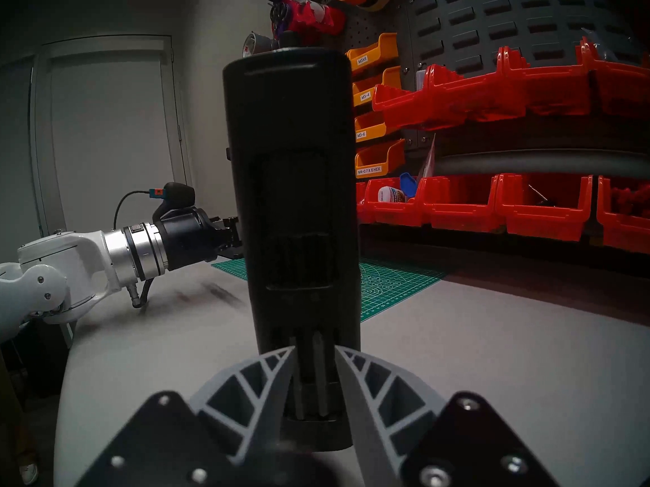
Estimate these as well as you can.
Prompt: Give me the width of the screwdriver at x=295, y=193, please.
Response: Roughly 0.05m.

